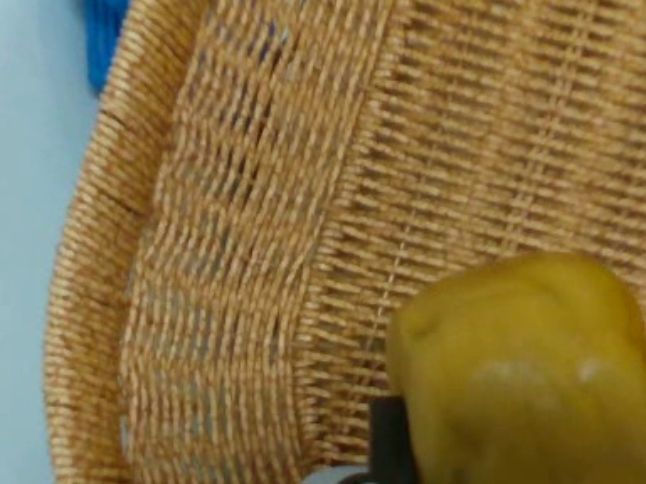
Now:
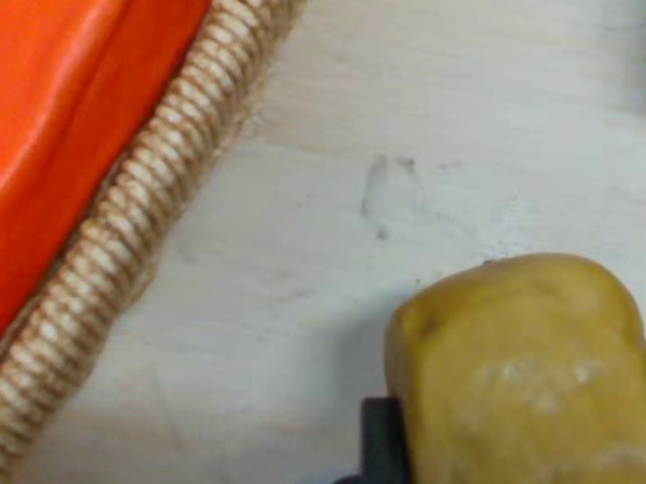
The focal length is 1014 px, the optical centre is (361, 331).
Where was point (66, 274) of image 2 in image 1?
out of view
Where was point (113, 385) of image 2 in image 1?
out of view
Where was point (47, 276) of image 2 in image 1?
out of view
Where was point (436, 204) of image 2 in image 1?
out of view
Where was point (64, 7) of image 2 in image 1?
out of view
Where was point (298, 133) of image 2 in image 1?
out of view
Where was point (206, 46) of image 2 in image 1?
out of view
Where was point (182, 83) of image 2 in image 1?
out of view
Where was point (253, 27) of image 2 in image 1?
out of view
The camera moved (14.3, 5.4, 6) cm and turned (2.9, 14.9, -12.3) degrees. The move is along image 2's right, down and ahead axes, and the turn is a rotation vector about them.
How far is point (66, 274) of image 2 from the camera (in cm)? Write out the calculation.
In image 1: out of view, so can't triangulate
Depth by eye: about 16.1 cm
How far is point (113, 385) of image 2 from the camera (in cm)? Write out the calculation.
In image 1: out of view, so can't triangulate
Depth by eye: about 22.8 cm
